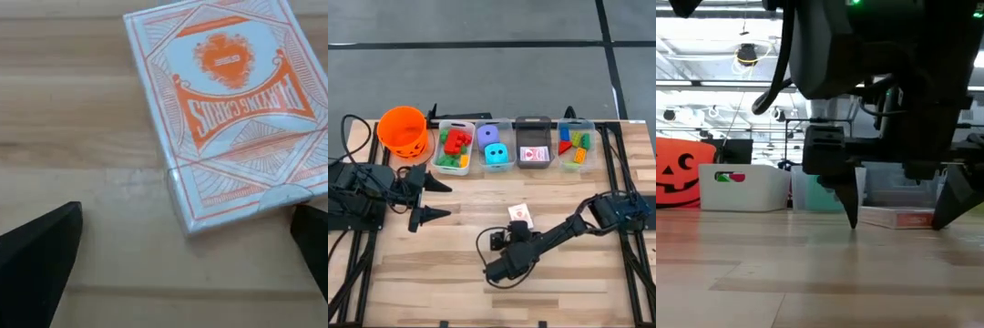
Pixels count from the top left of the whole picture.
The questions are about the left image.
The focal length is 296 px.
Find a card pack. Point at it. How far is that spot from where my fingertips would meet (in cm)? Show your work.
Where the fingertips would meet: at (191, 215), depth ≈ 10.9 cm
Card pack: at (249, 108), depth ≈ 9.4 cm
Ahead = object depth − fingertip depth = 9.4 − 10.9 = -1.5 cm
Right of the fingertips ≈ 1.7 cm
Down from the fingertips ≈ -3.7 cm
Distance = √(ahead² + right² + down²) = √((-1.5)² + 1.7² + (-3.7)²) = 4.3 cm
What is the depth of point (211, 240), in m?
0.095
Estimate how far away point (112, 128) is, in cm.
10.8
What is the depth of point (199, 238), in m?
0.096
